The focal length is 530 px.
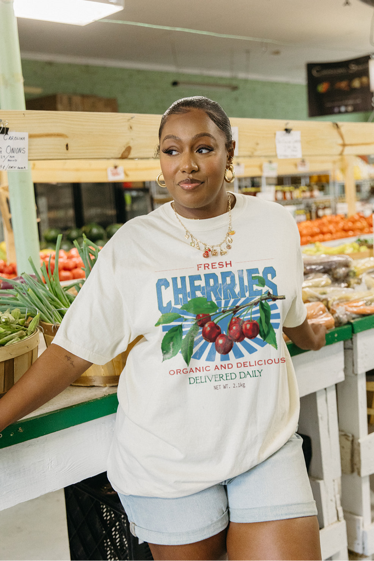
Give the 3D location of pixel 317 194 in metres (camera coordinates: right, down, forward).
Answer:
(1.96, -1.28, 7.96)

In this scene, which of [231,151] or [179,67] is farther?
[179,67]

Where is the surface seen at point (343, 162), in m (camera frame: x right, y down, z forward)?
(1.56, -1.18, 5.30)

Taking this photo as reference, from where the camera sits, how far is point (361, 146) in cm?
330

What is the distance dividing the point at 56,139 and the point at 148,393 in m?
1.27

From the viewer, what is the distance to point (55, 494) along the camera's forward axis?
225cm

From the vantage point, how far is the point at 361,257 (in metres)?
3.91

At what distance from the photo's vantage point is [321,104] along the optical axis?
7582 millimetres

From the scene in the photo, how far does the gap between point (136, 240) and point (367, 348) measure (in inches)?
54.9

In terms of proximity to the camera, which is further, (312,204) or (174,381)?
(312,204)

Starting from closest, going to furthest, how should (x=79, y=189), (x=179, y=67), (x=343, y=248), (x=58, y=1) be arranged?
(x=58, y=1) → (x=343, y=248) → (x=79, y=189) → (x=179, y=67)

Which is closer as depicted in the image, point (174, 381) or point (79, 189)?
point (174, 381)

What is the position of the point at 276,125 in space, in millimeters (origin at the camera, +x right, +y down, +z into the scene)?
(479, -828, 2836)

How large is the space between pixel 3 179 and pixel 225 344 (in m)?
3.00

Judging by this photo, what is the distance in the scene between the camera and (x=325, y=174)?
828cm

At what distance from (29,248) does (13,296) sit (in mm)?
901

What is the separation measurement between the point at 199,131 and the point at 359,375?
1.49 metres

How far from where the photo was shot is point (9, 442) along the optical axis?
4.80 feet

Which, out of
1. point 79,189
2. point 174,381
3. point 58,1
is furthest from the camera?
point 79,189

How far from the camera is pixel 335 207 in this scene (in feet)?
24.8

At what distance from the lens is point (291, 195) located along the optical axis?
7840mm

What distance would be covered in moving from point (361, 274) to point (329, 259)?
0.64 feet

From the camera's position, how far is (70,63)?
786cm
